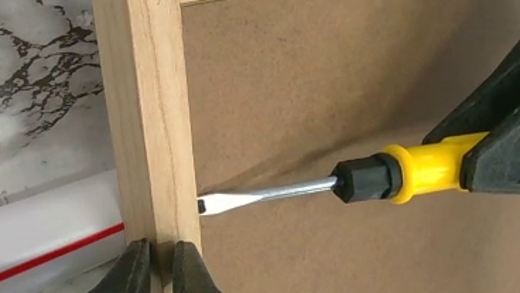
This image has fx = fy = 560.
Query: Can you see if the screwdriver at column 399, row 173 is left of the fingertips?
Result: No
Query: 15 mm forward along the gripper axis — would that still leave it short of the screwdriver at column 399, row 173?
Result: Yes
